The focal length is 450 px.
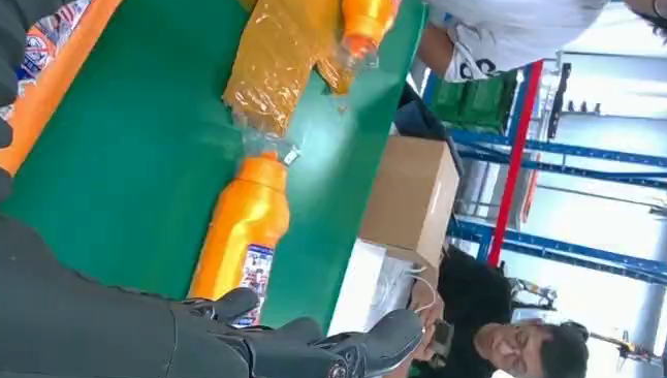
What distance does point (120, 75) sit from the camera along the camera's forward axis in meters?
0.348

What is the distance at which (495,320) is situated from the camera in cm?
147.0

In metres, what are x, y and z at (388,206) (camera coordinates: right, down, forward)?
(0.106, 0.034, 0.878)

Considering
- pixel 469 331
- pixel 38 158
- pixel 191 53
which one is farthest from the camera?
pixel 469 331

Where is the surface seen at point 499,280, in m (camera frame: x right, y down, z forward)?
(0.564, 0.314, 1.532)

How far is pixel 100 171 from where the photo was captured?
0.342 m

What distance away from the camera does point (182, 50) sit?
0.401 m

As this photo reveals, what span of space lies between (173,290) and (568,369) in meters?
1.137

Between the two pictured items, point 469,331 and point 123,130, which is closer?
point 123,130

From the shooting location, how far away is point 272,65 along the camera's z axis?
20.15 inches

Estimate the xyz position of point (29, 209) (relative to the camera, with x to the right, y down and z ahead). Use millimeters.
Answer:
(-209, 14, 295)

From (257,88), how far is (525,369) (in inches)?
45.34

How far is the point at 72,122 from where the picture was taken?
12.44 inches

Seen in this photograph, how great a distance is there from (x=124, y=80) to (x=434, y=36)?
835 millimetres

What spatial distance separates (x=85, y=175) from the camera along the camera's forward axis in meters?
0.330

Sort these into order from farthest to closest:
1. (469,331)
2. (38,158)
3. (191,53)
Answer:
(469,331)
(191,53)
(38,158)

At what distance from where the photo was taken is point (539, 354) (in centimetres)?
121.8

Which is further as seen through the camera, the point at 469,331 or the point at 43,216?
the point at 469,331

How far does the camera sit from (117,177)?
1.171 ft

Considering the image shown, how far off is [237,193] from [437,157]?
51.8cm

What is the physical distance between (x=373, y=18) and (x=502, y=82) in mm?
2447

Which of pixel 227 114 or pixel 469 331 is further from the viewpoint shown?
pixel 469 331

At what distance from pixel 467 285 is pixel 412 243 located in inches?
31.11
